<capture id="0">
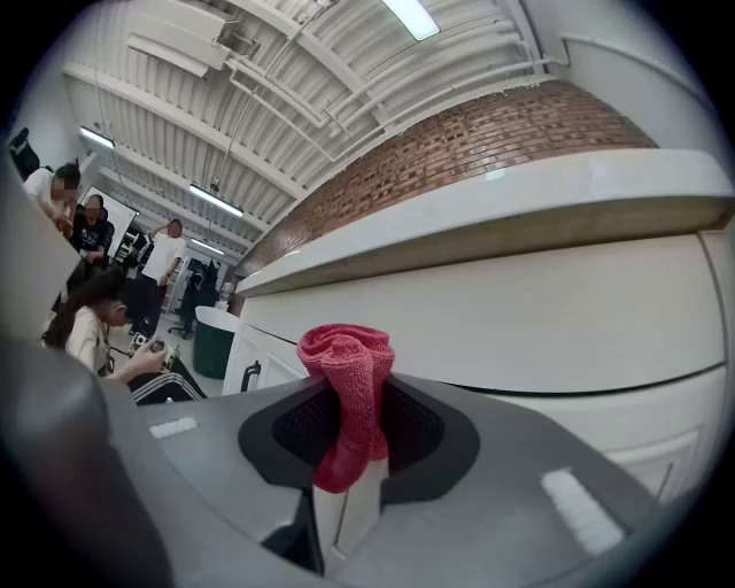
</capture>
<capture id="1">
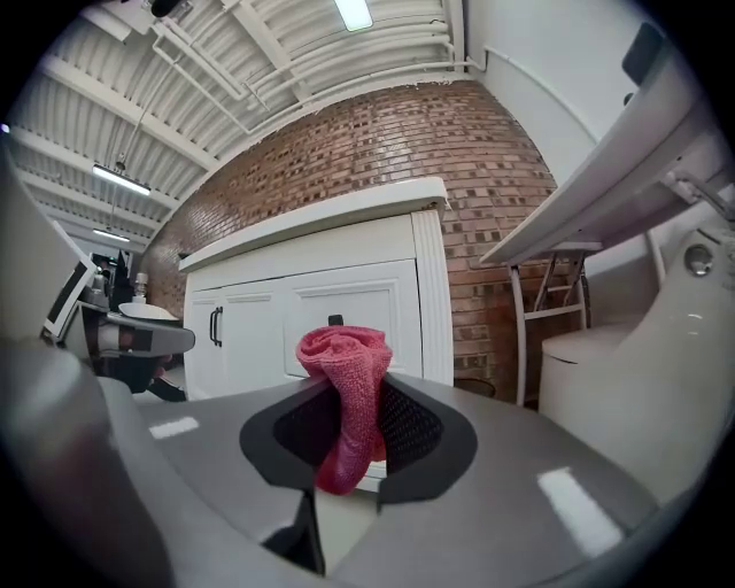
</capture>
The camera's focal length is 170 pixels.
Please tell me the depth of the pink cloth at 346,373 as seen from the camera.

8.8 centimeters

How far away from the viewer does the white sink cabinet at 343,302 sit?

33.5 centimeters

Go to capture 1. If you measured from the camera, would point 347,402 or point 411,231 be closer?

point 347,402

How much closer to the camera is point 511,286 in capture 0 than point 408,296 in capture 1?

19.9 centimeters

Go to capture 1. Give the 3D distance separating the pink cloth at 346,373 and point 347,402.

1.9 centimeters

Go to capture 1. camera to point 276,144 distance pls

128.4 centimeters

